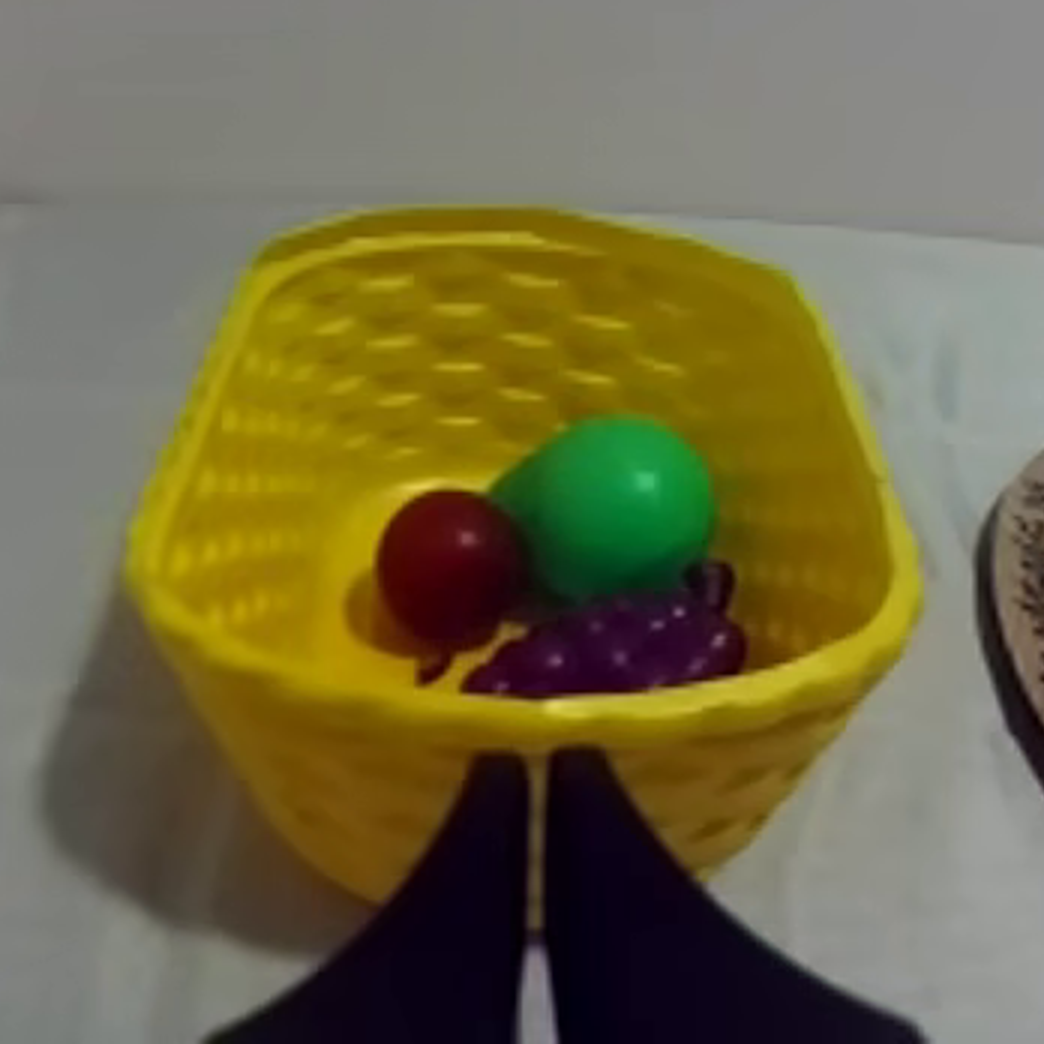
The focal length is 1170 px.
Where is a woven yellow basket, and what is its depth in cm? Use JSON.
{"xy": [436, 328], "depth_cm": 41.2}
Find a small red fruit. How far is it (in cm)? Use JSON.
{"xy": [451, 547], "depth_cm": 35.0}
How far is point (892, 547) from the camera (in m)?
0.264
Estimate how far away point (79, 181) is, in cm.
66.7
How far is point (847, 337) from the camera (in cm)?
55.8
